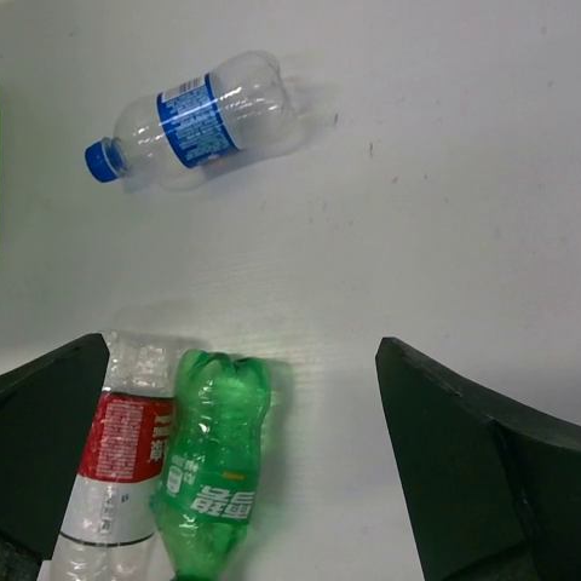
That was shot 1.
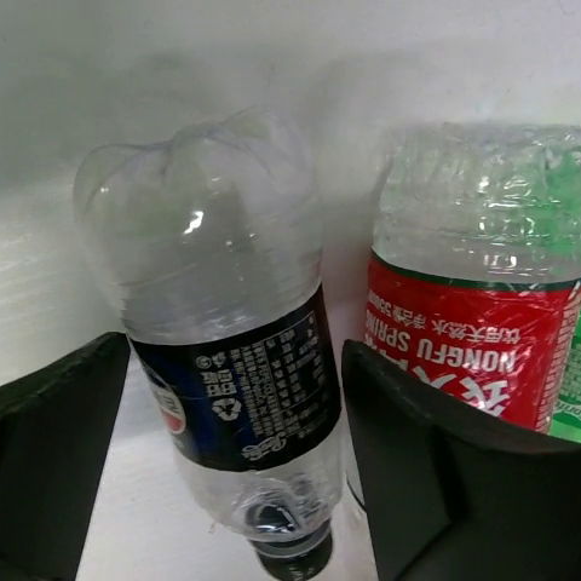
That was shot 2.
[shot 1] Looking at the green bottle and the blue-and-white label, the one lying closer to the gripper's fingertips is the green bottle.
